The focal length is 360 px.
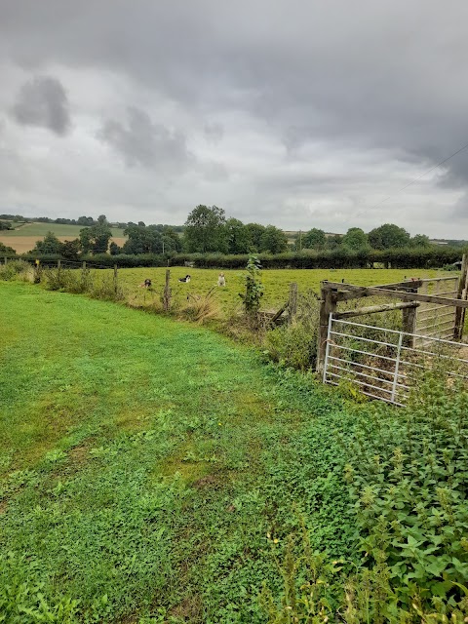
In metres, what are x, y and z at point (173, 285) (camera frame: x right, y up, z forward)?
(-4.21, 1.85, 25.19)

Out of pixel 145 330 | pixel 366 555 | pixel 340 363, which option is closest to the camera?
pixel 366 555

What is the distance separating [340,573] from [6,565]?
105 inches

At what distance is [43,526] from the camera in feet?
11.2

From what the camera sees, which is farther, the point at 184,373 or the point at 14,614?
the point at 184,373

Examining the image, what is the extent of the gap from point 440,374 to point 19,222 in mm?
80210

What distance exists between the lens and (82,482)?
4.03m

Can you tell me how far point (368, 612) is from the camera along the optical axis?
6.03 feet

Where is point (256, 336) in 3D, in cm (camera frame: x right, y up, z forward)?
(60, -65, 949)

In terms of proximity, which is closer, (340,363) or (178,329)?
(340,363)

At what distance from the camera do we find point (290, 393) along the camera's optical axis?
20.3 feet

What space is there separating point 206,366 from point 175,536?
464 centimetres

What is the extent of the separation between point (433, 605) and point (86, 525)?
9.36ft

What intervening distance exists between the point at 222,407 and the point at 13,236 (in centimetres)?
6491

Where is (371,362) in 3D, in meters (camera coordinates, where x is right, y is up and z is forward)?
(2.62, -0.95, 6.92)

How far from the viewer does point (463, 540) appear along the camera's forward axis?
1.87 metres

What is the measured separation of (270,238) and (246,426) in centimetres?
6867

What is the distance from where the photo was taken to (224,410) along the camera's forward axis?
224 inches

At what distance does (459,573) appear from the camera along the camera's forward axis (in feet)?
6.85

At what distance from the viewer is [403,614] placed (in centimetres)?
174

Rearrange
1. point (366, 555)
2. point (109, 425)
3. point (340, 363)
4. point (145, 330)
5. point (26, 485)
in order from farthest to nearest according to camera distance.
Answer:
point (145, 330) → point (340, 363) → point (109, 425) → point (26, 485) → point (366, 555)

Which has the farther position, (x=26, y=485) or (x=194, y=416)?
(x=194, y=416)

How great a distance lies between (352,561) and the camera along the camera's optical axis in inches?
108
